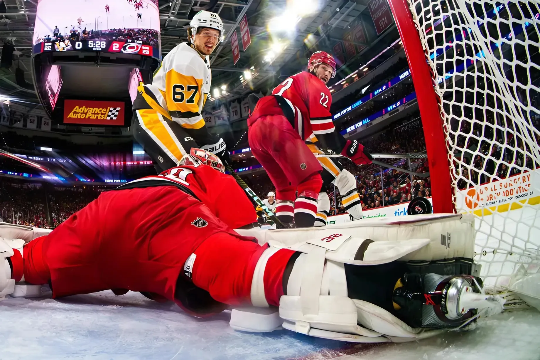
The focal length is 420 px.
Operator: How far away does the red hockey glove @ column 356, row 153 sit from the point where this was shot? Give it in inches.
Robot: The red hockey glove @ column 356, row 153 sits about 139.5 in away.
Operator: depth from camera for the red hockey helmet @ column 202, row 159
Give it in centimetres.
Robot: The depth is 232.7 cm.
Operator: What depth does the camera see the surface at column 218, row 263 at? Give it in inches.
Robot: 55.0 in, roughly.
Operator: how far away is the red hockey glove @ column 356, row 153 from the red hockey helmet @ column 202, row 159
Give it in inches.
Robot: It comes to 65.1 in.
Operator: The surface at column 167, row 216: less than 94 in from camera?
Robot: yes
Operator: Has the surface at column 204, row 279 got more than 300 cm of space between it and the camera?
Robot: no
